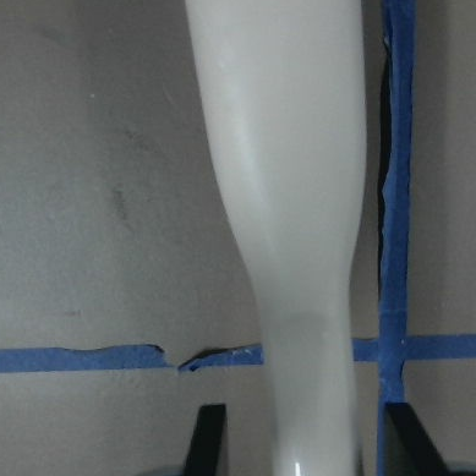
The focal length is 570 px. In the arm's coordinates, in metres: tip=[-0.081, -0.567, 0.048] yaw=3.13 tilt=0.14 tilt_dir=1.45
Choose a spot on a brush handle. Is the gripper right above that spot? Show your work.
Brush handle: pixel (273, 1)
Where the gripper would land: (305, 437)
Offset right in the image ≈ -0.006 m
Offset up in the image ≈ 0.114 m
Image right, in the arm's axes = (cos(yaw), sin(yaw)) = (cos(3.13), sin(3.13)) = (-1.000, 0.012)
Image up, in the arm's axes = (-sin(yaw), cos(yaw)) = (-0.012, -1.000)
Move = offset right · image right + offset up · image up = -0.006 · (-1.000, 0.012) + 0.114 · (-0.012, -1.000) = (0.005, -0.114) m
New position = tip + move = (-0.081, -0.567) + (0.005, -0.114) = (-0.076, -0.681) m
Distance to move = √(0.005² + (-0.114)²) = 0.114 m
Lined up (within 0.02 m)? 0.114 ≥ 0.02, so no
